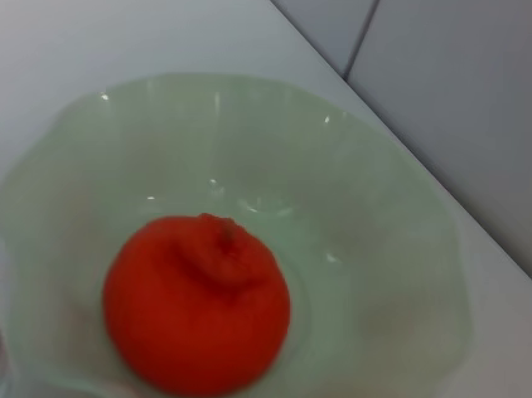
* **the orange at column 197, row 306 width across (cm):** 8.5
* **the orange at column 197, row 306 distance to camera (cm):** 32.6
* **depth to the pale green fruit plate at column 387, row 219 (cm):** 41.0
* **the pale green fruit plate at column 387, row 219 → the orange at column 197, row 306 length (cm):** 13.4
